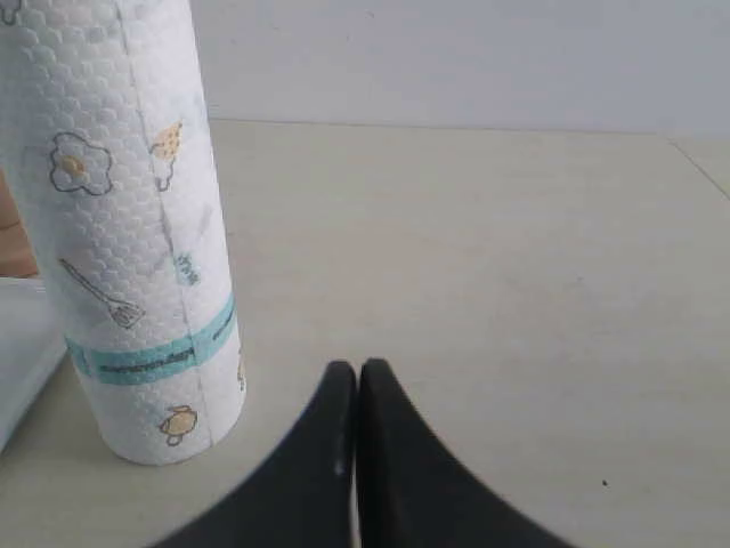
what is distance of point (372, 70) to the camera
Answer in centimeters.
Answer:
approx. 63.3 centimeters
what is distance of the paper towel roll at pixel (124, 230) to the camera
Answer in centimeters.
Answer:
approx. 21.9 centimeters
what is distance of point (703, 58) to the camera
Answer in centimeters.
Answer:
approx. 61.3 centimeters
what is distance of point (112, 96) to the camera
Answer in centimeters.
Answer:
approx. 19.3 centimeters
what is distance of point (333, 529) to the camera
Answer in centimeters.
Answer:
approx. 6.2 centimeters
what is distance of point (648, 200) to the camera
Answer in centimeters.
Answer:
approx. 54.0 centimeters
